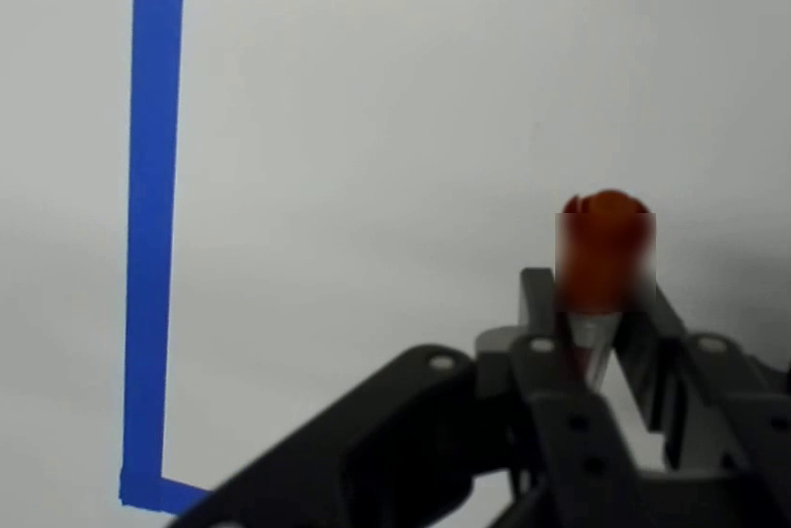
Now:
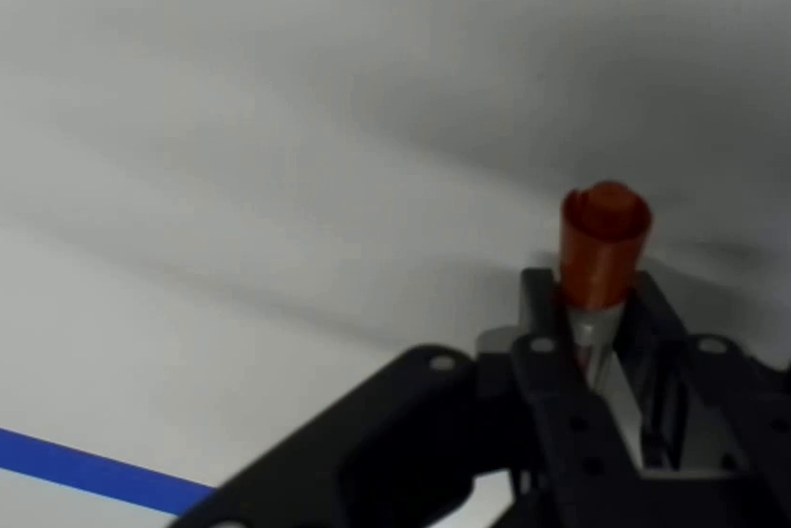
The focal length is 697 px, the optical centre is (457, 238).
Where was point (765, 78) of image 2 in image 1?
[752, 230]
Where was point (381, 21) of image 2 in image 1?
[543, 232]
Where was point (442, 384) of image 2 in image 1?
on the gripper
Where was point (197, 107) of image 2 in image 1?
[453, 289]
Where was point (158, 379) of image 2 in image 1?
hidden
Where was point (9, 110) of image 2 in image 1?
[359, 304]
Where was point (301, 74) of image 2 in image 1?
[505, 264]
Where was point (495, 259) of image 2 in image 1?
hidden
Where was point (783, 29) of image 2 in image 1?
[753, 205]
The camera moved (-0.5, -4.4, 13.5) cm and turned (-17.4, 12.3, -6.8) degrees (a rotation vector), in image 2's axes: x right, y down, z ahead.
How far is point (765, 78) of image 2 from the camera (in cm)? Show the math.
In image 1: (752, 230)
Lens distortion: small
Without the rotation = (752, 230) rotated by (17.4, -12.3, 6.8) degrees = (607, 45)
Parallax in x = 607 − 765 = -158 px
Pixels from centre = 607 − 457 = 150 px
Depth = (focal length × move right − pixels from centre × move ahead) ÷ parallax = (697 × (-0.5) − 150 × 13.5) ÷ (-158) = (-348.5 − 2025) ÷ (-158) = -2373.5 ÷ (-158) = 15.0 cm
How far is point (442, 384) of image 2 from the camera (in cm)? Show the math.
In image 1: it moves with the camera, so can't triangulate
Depth by eye ≈ 11.3 cm
